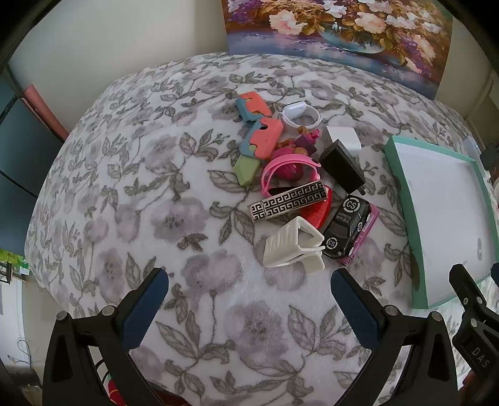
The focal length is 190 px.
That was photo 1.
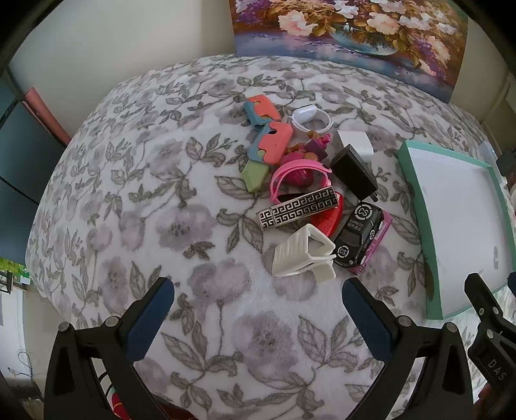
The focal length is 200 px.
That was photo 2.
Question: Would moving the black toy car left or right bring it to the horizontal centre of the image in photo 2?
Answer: Left.

